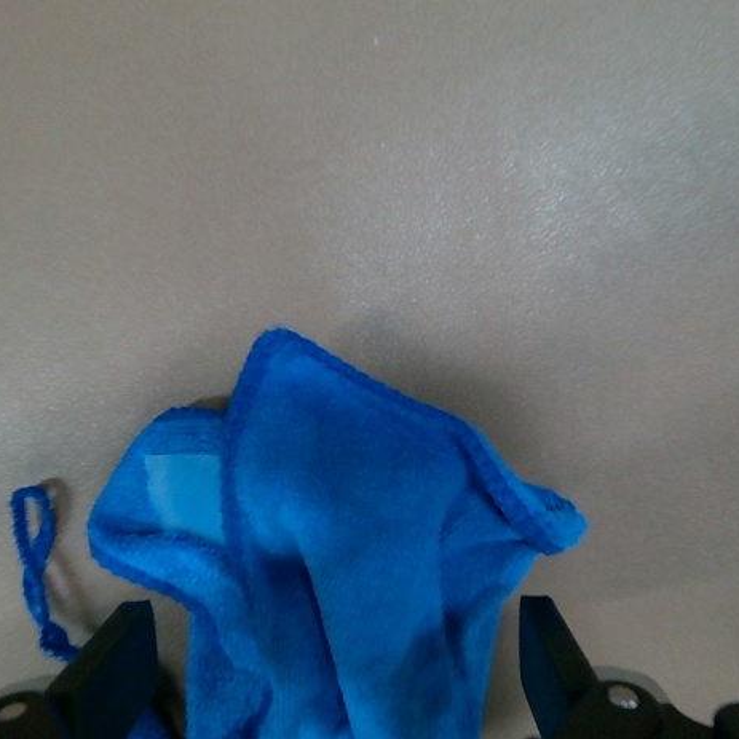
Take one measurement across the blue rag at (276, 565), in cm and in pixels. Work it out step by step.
True size ≈ 10.2 cm
Edge pixels: (110, 479), (487, 675)
Size in the image = sqrt((487 - 110)^2 + (675 - 479)^2) = 425 px
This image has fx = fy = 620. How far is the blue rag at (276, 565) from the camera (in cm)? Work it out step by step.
Distance = focal length * true size / size in the image = 620 * 10.2 / 425 = 14.9 cm
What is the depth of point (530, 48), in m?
0.15
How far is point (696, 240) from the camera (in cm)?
15.0
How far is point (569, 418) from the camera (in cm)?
15.7
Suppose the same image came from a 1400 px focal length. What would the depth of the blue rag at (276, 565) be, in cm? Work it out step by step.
Distance = focal length * true size / size in the image = 1400 * 10.2 / 425 = 33.6 cm
